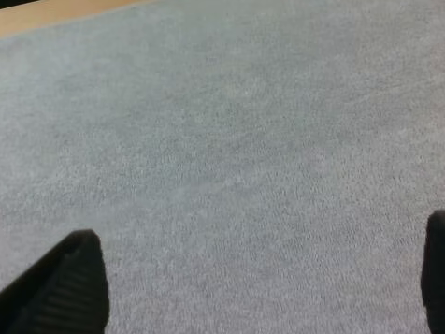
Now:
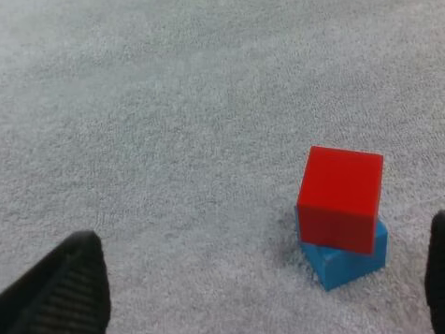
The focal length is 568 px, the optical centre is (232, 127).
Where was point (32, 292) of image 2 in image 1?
on the gripper
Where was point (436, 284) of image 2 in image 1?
on the gripper
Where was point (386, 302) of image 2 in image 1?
out of view
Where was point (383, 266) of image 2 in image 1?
out of view
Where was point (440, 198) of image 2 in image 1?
out of view
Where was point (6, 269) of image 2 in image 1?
out of view
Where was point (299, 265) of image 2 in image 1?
out of view
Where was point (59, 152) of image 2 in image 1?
out of view
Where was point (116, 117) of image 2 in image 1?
out of view
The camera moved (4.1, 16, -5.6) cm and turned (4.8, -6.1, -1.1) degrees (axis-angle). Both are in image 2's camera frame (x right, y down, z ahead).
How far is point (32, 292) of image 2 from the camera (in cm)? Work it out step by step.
Match in image 1: it moves with the camera, so can't triangulate
Depth by eye: about 7.7 cm
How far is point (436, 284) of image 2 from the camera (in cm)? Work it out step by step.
Match in image 1: it moves with the camera, so can't triangulate
Depth by eye: about 9.3 cm
